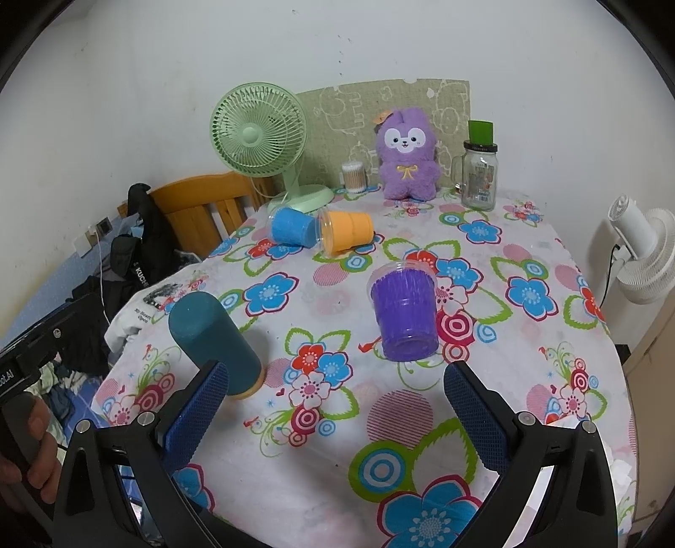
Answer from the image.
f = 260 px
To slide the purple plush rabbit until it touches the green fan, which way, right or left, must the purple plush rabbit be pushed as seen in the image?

left

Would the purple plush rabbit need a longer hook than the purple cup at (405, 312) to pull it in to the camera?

yes

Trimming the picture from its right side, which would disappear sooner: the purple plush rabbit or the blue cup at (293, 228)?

the purple plush rabbit

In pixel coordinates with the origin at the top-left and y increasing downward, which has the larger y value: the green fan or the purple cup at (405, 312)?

the purple cup

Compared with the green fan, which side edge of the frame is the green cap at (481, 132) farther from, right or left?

left

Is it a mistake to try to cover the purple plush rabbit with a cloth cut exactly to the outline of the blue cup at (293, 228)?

yes

